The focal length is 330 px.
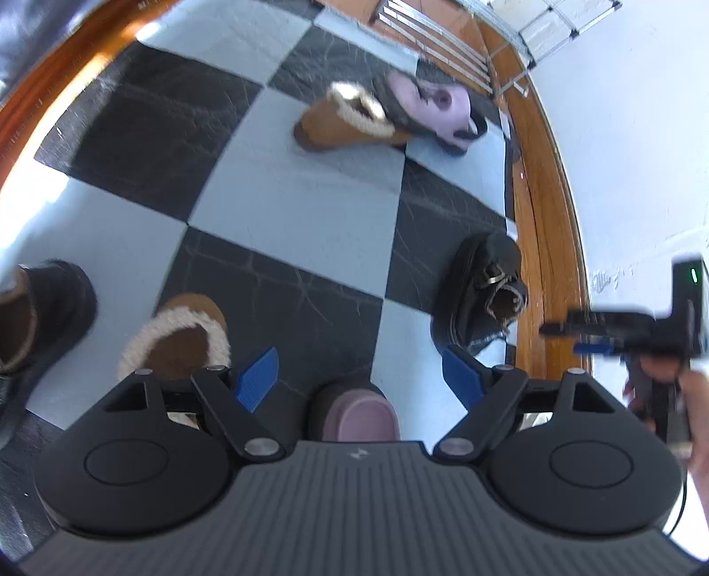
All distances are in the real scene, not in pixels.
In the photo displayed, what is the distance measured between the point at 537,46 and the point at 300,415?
1.22 meters

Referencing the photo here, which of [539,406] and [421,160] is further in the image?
[421,160]

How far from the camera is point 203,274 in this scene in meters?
0.34

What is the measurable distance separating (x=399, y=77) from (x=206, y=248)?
1.185 feet

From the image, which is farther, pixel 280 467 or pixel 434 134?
pixel 434 134

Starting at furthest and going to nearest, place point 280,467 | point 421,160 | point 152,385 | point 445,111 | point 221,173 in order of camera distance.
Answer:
point 421,160, point 445,111, point 221,173, point 152,385, point 280,467

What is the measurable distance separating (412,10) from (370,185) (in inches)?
32.85

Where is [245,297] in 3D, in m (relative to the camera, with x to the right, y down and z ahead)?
(-0.128, 0.025, 0.359)

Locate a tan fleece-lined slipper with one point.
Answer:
(178, 340)

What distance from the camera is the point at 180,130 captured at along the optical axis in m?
0.37

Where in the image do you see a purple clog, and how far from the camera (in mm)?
(362, 415), 328 mm

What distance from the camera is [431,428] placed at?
42.6 cm

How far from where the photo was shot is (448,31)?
35.08 inches

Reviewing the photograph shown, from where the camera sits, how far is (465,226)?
0.57m

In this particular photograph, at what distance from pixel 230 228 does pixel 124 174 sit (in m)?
0.16

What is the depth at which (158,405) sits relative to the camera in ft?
0.23

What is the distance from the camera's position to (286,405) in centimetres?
34.5

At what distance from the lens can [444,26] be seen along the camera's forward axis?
0.92 metres

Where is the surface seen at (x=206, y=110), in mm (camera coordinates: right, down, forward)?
(-218, -237, 394)
